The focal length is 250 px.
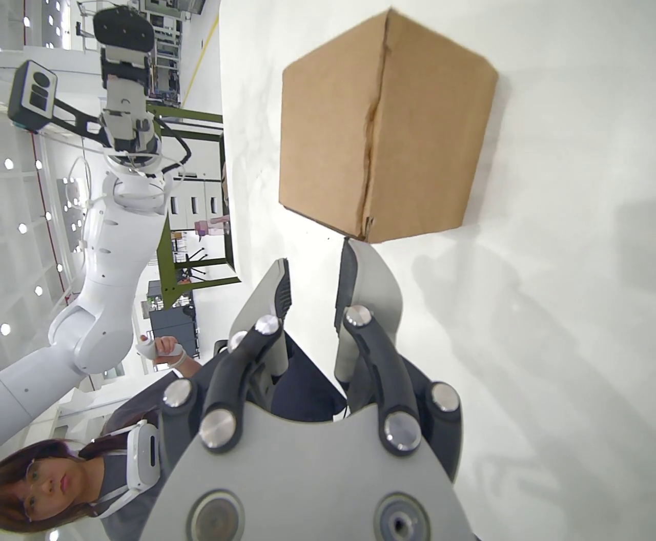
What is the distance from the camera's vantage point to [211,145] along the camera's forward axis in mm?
1041

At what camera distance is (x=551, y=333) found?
11.2 centimetres

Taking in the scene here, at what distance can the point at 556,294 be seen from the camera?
0.354ft

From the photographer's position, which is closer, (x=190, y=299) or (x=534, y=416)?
(x=534, y=416)

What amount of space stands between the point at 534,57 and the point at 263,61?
0.341 meters

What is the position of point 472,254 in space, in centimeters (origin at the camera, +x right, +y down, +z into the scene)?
(9.1, -0.3, 14.1)

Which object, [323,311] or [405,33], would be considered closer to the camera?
[405,33]

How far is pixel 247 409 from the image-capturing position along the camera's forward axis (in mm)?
63

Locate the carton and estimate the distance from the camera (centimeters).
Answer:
(381, 139), 9.3 centimeters

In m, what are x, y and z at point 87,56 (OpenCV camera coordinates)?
(-3.787, -3.362, 3.608)

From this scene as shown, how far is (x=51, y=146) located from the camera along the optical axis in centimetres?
454.4

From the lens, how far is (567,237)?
0.102 m

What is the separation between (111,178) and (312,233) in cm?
32.9

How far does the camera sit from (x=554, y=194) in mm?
104

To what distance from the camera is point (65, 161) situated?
4.671 metres

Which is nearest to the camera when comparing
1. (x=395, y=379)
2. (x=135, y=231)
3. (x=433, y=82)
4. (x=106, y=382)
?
(x=395, y=379)

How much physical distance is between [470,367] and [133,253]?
20.05 inches

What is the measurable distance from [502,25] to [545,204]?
0.092m
